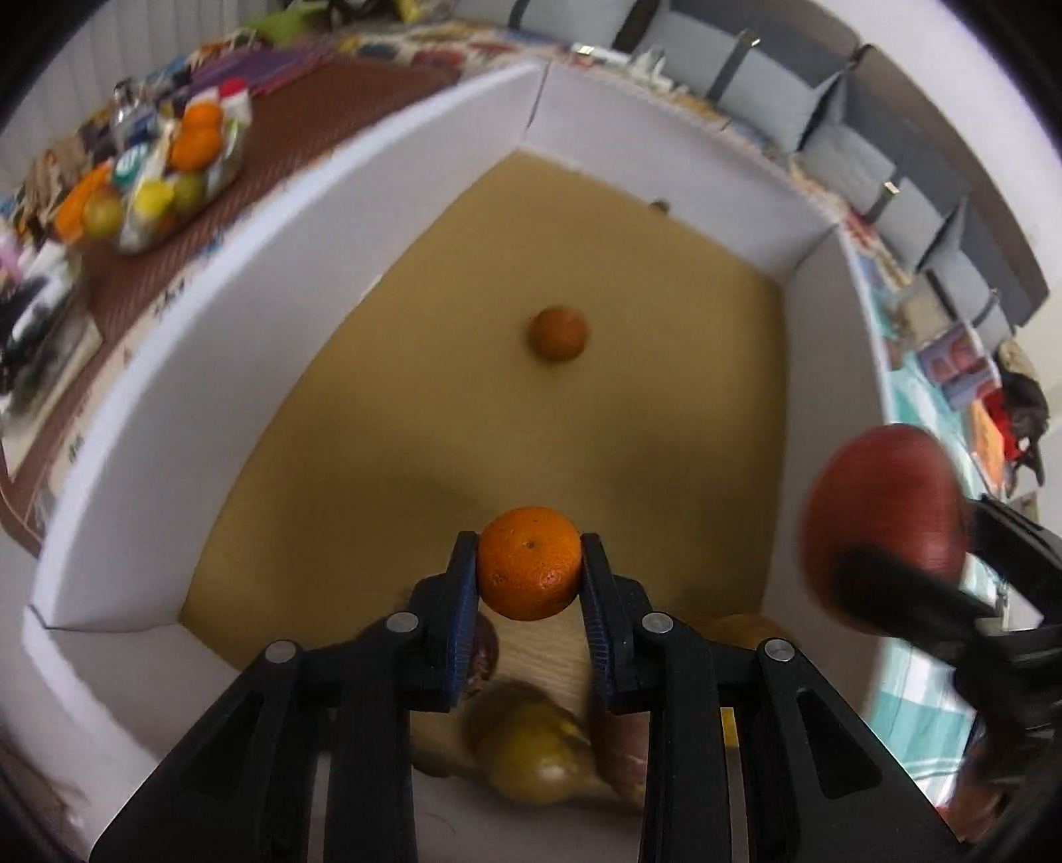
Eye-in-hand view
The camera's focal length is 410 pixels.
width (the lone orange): 4cm
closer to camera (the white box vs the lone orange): the white box
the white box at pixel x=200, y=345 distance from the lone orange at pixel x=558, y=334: 17cm
